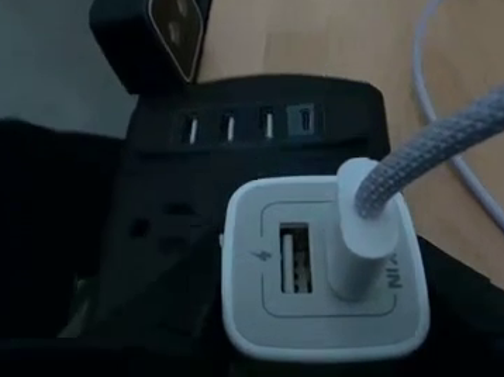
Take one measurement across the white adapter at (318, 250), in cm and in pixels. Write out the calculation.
Real size ≈ 2.9 cm
Endpoints: (311, 177), (331, 361)
Apparent size = sqrt((331 - 311)^2 + (361 - 177)^2) = 185 px
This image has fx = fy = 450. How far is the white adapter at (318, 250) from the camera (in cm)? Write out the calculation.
Distance from the camera = focal length * real size / apparent size = 450 * 2.9 / 185 = 7.1 cm
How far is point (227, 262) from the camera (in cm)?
7.3
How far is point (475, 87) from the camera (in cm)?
18.2
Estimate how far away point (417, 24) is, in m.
0.204
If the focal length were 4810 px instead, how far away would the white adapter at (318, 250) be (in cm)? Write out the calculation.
Distance from the camera = focal length * real size / apparent size = 4810 * 2.9 / 185 = 75.4 cm
